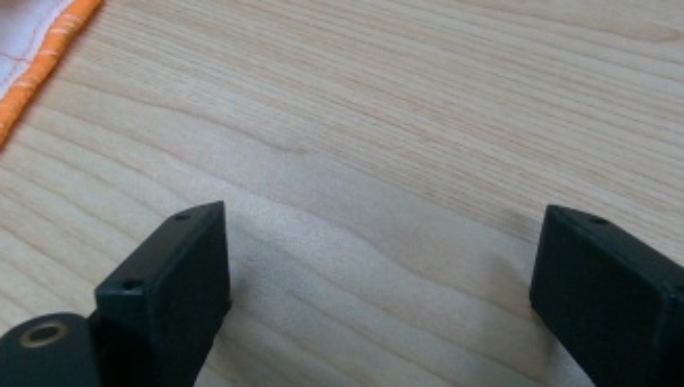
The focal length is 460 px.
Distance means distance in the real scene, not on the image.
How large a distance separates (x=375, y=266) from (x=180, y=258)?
50mm

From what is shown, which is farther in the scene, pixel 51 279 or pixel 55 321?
pixel 51 279

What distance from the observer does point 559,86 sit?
137mm

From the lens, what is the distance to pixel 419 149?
0.125 m

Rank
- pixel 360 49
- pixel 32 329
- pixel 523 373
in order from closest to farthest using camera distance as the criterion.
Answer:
pixel 32 329, pixel 523 373, pixel 360 49

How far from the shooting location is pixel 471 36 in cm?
14.9

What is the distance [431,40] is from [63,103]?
11.4 cm

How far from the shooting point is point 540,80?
0.139m

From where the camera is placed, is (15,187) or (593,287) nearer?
(593,287)

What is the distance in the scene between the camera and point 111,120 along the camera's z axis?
130 mm

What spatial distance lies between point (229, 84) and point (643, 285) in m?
0.115

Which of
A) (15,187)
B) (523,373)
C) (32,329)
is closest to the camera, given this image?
(32,329)

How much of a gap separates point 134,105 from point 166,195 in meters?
0.034

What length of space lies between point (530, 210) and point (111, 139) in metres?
0.114

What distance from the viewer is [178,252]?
0.071 meters

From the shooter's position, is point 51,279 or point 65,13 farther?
point 65,13

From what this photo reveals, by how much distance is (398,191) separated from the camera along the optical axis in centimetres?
11.8

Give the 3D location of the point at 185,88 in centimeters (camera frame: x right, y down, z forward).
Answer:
(-4.7, -3.1, 13.6)

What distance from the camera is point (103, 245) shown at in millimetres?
109

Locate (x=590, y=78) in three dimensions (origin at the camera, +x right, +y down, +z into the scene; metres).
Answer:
(0.075, -0.035, 0.140)

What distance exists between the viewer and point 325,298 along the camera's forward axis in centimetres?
10.3

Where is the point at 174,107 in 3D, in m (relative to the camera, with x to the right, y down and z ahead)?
(-0.049, -0.025, 0.132)

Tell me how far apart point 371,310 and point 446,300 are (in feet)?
0.057
